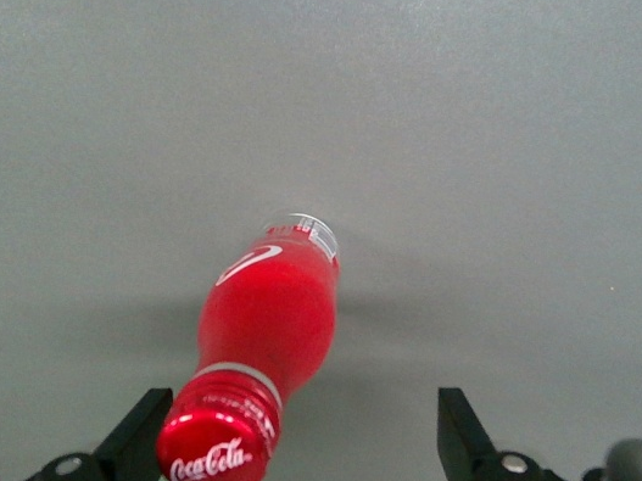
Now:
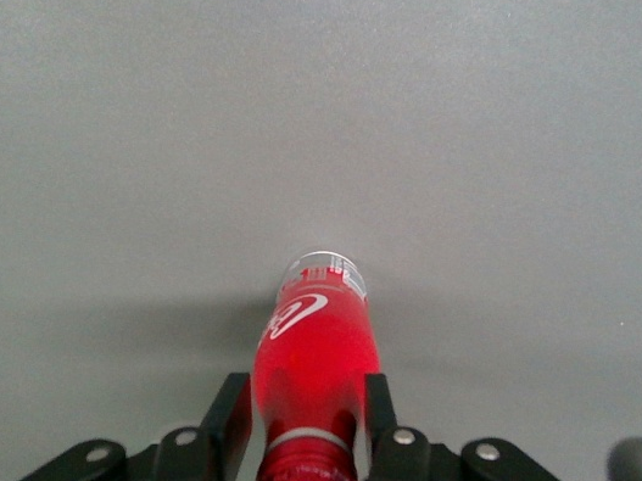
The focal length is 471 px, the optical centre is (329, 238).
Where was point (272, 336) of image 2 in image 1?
[217, 283]
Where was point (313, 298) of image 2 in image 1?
[267, 249]
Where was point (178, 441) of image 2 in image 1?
on the gripper
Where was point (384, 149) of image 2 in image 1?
[356, 105]
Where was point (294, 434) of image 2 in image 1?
[212, 368]
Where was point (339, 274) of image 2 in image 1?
[306, 232]
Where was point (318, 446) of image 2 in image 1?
[238, 379]
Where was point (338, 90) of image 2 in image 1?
[306, 44]
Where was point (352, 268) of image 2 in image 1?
[324, 230]
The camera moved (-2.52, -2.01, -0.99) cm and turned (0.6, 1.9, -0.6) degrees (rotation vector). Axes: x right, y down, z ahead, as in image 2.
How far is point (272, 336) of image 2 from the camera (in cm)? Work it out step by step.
Same point in image 1: (217, 283)
Lens distortion: small
Without the rotation = (217, 283) rotated by (-0.6, -1.9, 0.6) degrees = (200, 287)
Shift in x = 200 - 272 = -72 px
Pixels from centre = 200 - 329 = -129 px
Depth = (focal length · move right - pixels from centre · move ahead) / shift = (471 · (-2.52) - (-129) · (-0.99)) / (-72) = (-1186.92 - 127.71) / (-72) = -1314.63 / (-72) = 18.3 cm
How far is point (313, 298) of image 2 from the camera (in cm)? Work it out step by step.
Same point in image 1: (267, 249)
Lens distortion: small
Without the rotation = (267, 249) rotated by (-0.6, -1.9, 0.6) degrees = (251, 253)
Shift in x = 251 - 313 = -62 px
Pixels from centre = 251 - 329 = -78 px
Depth = (focal length · move right - pixels from centre · move ahead) / shift = (471 · (-2.52) - (-78) · (-0.99)) / (-62) = (-1186.92 - 77.22) / (-62) = -1264.14 / (-62) = 20.4 cm
